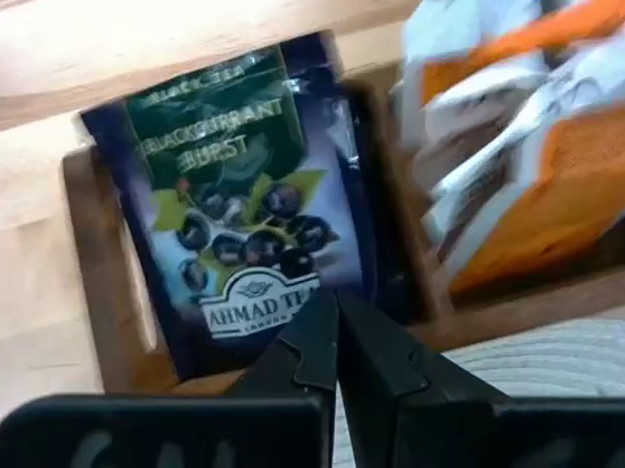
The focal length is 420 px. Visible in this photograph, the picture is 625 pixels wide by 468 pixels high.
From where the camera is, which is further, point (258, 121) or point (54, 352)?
point (54, 352)

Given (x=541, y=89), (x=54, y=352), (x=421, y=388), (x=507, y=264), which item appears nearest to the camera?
(x=421, y=388)

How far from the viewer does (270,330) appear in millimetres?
103

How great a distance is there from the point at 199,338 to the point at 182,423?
0.073 metres

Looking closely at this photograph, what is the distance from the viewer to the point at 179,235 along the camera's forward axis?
100mm

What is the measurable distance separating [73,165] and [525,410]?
10.6 centimetres

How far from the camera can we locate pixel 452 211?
94 mm

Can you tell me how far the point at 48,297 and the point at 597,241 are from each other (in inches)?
7.53

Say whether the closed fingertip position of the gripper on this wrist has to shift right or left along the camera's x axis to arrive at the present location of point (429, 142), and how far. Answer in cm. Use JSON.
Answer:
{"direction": "right", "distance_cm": 1.9}

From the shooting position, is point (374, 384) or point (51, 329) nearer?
point (374, 384)

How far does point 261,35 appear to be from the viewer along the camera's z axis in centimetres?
17.5

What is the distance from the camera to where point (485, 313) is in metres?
0.107

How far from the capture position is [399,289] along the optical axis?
10.7 centimetres

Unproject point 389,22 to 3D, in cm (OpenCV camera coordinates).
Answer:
(3.1, -8.6, 17.3)

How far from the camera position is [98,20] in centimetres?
18.1

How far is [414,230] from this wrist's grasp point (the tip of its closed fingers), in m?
0.028

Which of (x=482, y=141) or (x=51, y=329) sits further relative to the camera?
(x=51, y=329)

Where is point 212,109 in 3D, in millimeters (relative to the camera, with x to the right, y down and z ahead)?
(-22, -27, 93)

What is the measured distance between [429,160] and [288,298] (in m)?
0.046

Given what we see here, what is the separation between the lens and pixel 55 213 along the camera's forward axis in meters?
0.168

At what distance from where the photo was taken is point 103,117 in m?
0.097

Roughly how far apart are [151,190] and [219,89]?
28mm

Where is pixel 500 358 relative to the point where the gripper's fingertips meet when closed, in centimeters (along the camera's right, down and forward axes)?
(5.9, 2.4, 3.9)

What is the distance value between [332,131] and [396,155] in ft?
0.058

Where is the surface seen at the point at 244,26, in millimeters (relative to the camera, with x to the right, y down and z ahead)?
(-29, -87, 177)

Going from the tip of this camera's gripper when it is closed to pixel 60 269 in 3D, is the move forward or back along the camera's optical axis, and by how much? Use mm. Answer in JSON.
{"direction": "forward", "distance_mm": 55}

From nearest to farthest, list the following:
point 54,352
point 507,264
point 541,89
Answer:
point 541,89, point 507,264, point 54,352
